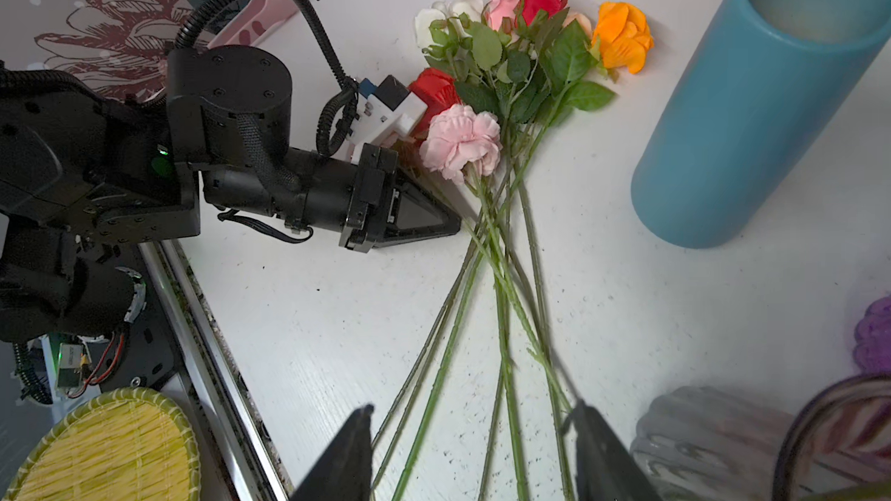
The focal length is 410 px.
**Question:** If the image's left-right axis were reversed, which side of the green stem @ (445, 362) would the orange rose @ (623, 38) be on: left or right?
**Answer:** left

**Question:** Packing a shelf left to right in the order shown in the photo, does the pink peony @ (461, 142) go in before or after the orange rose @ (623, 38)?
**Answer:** before

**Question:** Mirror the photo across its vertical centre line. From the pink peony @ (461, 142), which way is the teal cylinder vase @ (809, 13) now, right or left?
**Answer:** left

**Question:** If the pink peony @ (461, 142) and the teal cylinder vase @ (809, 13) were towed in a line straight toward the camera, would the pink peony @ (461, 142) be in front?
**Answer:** no

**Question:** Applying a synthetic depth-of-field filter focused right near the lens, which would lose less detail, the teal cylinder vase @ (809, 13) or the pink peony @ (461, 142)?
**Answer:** the teal cylinder vase

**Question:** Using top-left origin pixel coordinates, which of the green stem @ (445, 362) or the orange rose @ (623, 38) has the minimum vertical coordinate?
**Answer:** the orange rose

